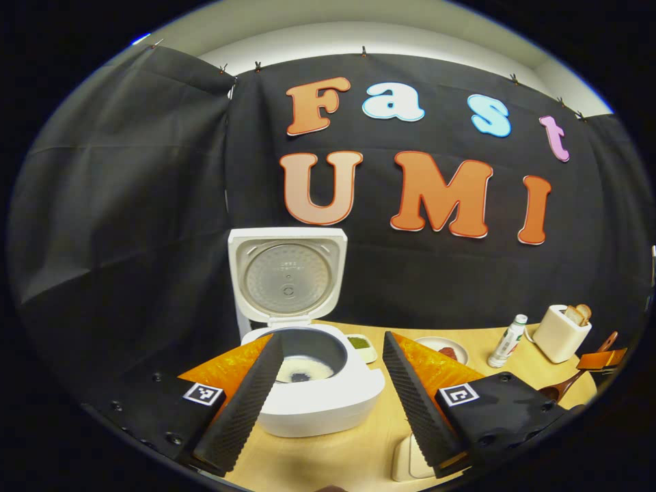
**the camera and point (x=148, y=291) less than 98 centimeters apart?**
Yes.

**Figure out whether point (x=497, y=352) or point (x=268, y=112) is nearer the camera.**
Point (x=497, y=352).

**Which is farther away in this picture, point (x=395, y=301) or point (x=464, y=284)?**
Point (x=395, y=301).

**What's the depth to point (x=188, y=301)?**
70.1 centimeters.

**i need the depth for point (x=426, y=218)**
67.0 centimeters.

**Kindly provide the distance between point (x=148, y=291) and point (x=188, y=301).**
20.7 centimeters.

